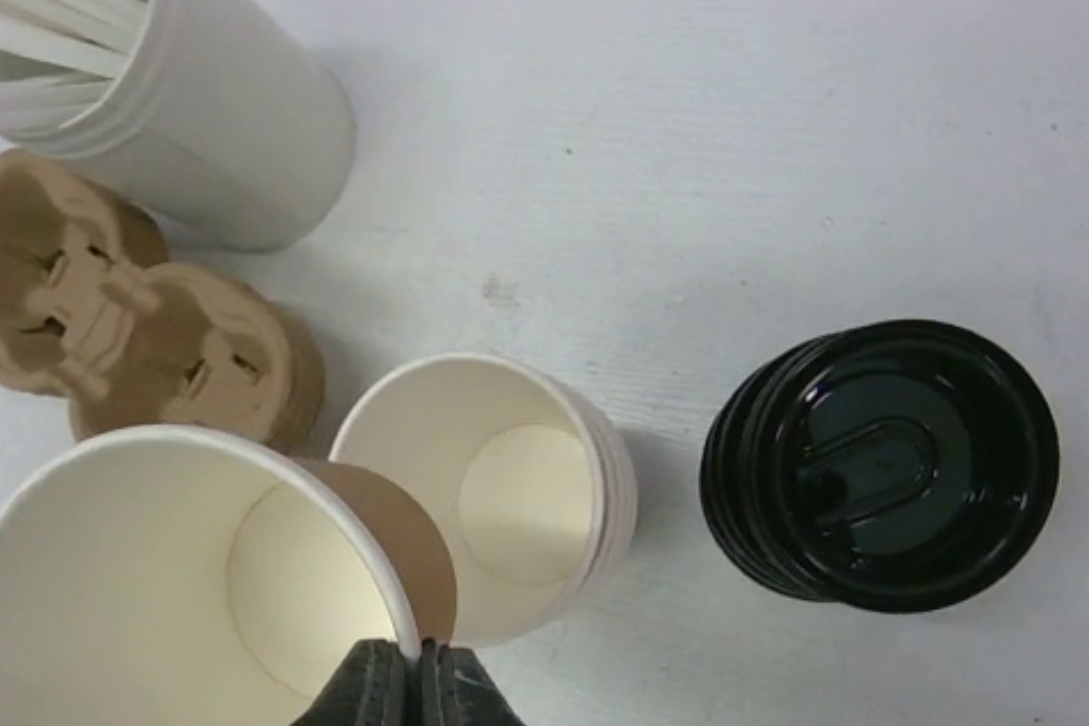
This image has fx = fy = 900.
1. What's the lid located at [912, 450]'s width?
Roughly 0.084 m.
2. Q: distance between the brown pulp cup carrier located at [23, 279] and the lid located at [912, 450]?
Roughly 0.419 m.
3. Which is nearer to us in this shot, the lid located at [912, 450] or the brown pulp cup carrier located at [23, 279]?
The lid.
